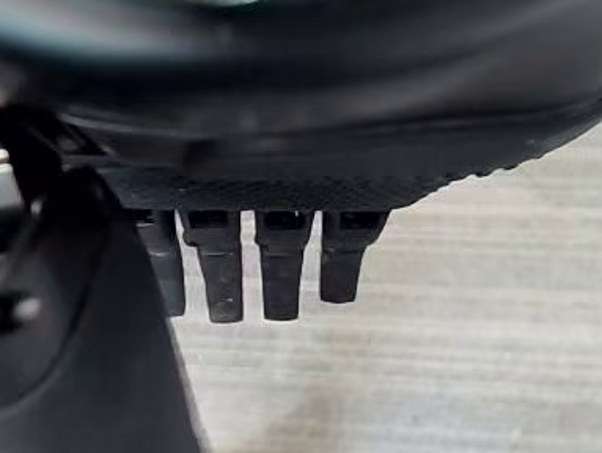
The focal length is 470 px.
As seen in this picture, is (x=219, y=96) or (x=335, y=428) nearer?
(x=219, y=96)

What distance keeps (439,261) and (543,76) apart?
1.951 feet

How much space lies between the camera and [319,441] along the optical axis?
60.0 cm

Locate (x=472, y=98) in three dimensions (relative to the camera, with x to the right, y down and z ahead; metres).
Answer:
(0.022, -0.017, 0.064)

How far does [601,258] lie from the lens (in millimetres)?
622

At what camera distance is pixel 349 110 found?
2.41 inches

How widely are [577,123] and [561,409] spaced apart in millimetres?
629

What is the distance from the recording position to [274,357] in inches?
24.68

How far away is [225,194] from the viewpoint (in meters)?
0.082

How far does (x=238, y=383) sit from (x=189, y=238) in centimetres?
54.6

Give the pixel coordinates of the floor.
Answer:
(522,384)

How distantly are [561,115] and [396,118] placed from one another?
2.5 centimetres

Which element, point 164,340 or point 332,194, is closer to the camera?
point 164,340

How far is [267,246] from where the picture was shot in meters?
0.144

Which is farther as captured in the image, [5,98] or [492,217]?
[492,217]

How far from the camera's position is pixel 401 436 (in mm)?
594

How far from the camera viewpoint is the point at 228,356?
0.633 m

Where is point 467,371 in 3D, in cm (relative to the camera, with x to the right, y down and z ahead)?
(20.7, 18.2, 60.4)
